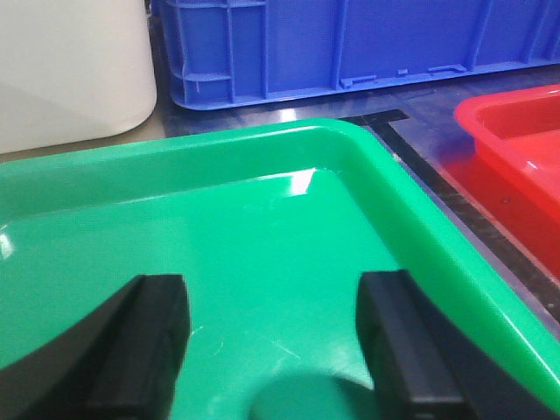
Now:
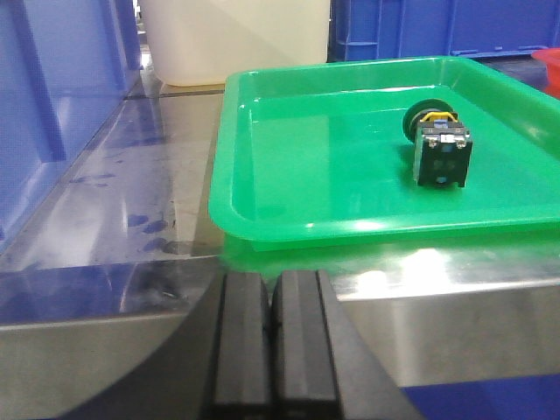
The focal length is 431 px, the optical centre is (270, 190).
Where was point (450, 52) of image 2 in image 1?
[338, 83]
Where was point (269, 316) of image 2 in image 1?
on the gripper
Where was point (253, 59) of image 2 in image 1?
[11, 122]
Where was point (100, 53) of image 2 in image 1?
out of view
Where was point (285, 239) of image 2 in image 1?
out of view
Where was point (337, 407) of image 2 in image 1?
on the gripper
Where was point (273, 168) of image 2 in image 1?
out of view
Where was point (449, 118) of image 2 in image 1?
out of view
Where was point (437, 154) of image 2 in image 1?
out of view
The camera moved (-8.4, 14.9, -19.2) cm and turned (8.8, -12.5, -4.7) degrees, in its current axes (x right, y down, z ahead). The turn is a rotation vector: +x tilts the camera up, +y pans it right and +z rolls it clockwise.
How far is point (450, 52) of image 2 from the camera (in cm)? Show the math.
Same point in image 1: (338, 83)
Lens distortion: small
With the camera's turn undone = (338, 83) rotated by (-8.8, 12.5, 4.7) degrees = (443, 157)
Shift in y = 157 - 52 = 105 px
Pixels from centre = 157 - 190 = -33 px
Depth = (focal length × move down - pixels from centre × move ahead) / shift = (431 × 14.9 - (-33) × (-19.2)) / 105 = (6421.9 - 633.6) / 105 = 5788.3 / 105 = 55.1 cm
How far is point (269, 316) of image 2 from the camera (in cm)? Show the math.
Same point in image 1: it moves with the camera, so can't triangulate
Estimated depth ≈ 9.8 cm
